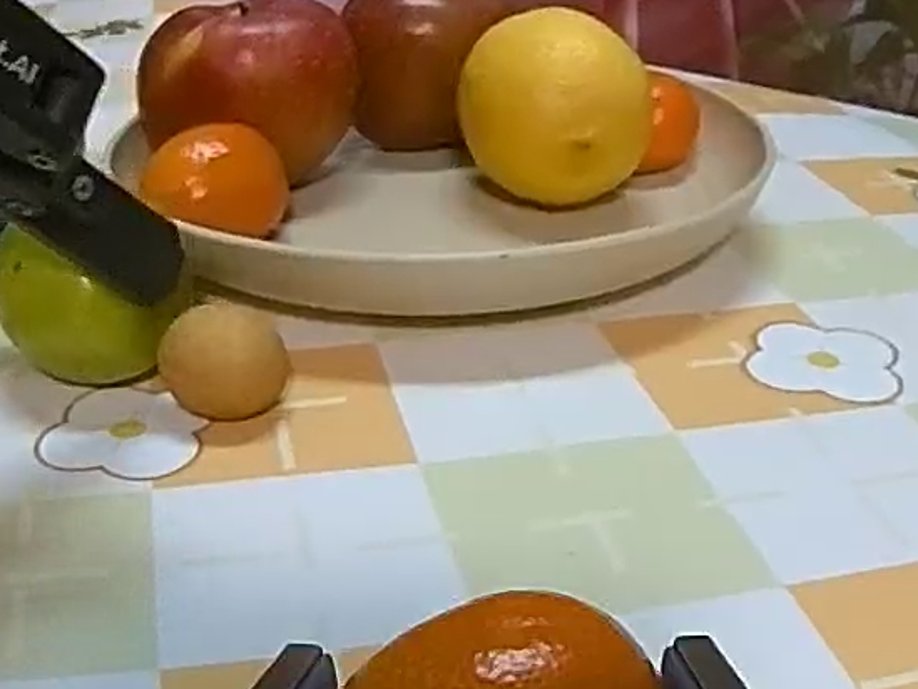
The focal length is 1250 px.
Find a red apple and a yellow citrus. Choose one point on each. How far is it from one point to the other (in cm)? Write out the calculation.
Red apple: pixel (271, 62), depth ≈ 34.2 cm
Yellow citrus: pixel (550, 99), depth ≈ 33.5 cm
Gap in the image plane ≈ 7.9 cm
Depth gap = 34.2 - 33.5 = 0.7 cm
Straight-line distance = √(gap in the image plane² + depth gap²) = √(7.9² + 0.7²) = 7.9 cm
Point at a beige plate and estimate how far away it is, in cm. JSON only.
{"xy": [383, 258], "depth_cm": 27.9}
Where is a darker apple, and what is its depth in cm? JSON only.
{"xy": [410, 24], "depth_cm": 38.2}
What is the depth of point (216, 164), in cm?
32.1
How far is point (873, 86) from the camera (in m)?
1.133
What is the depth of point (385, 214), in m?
0.362
